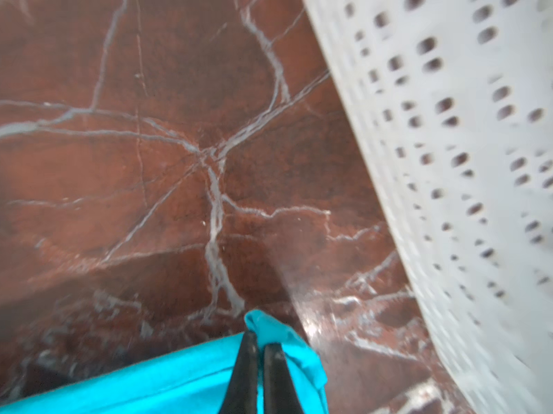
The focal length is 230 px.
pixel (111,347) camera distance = 116 mm.
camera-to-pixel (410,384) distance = 161 mm.
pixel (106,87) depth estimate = 98 mm.
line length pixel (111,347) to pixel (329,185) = 141 mm.
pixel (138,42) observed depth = 98 mm.
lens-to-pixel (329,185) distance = 127 mm.
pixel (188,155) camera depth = 110 mm.
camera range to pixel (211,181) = 114 mm.
